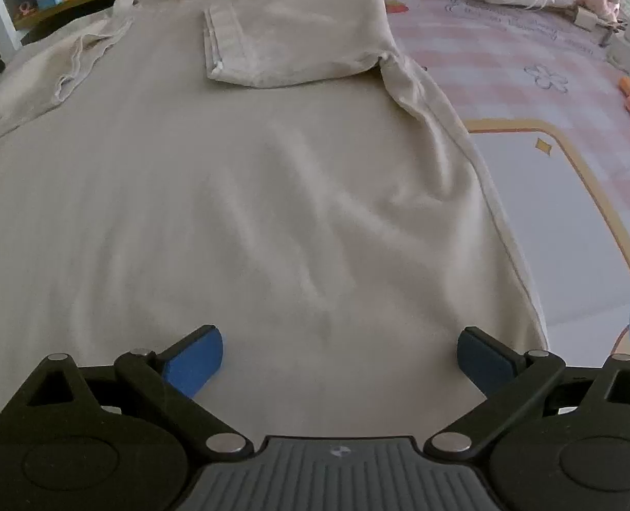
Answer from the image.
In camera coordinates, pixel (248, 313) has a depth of 160 mm.
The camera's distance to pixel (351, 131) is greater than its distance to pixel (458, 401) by 83 mm.
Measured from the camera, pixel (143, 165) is 212 mm away.
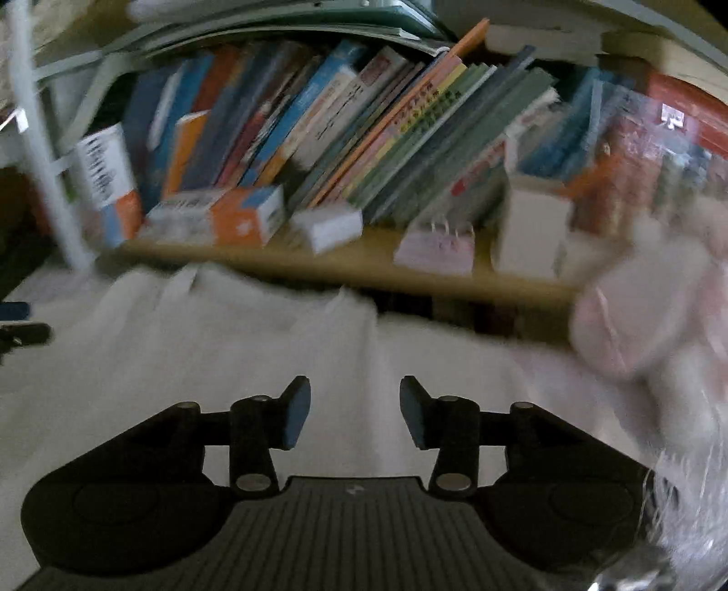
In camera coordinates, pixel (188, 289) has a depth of 308 mm.
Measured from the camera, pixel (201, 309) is 290 mm away.
